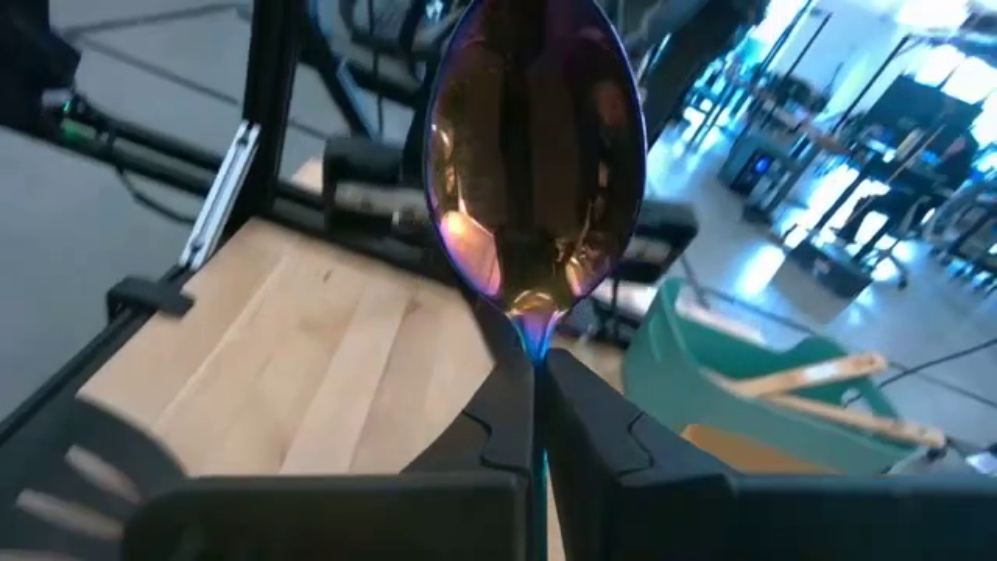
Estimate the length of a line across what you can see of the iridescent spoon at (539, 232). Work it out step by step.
Physical size ≈ 4.2 cm
Edges: (440, 232), (630, 232)
Size in the image = 630 − 440 = 190 px
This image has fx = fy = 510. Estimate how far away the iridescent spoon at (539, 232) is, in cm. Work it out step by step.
Distance from the camera = focal length × physical size / size in the image = 510 × 4.2 / 190 = 11.3 cm
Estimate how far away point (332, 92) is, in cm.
48.9
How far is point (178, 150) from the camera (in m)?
0.58
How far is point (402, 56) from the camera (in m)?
1.03
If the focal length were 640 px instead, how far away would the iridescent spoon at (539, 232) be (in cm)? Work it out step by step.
Distance from the camera = focal length × physical size / size in the image = 640 × 4.2 / 190 = 14.1 cm
